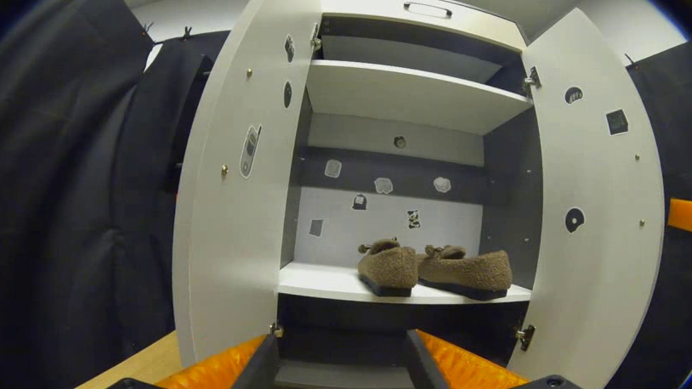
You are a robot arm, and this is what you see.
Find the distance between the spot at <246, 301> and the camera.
It's 24.7 centimeters away.

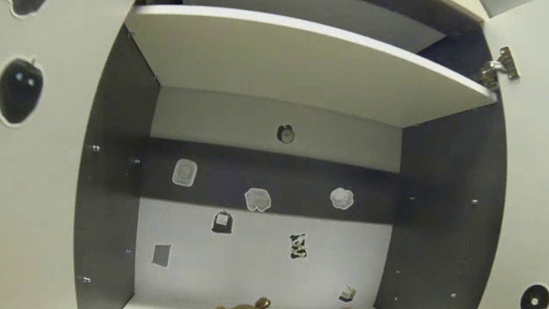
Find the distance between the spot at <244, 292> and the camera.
It's 46.0 centimeters away.

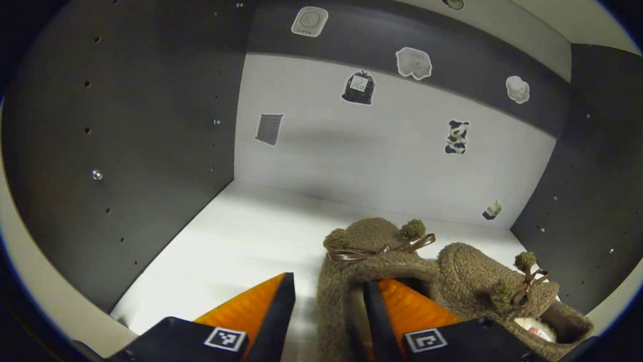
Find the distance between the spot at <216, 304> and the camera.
It's 14.3 centimeters away.

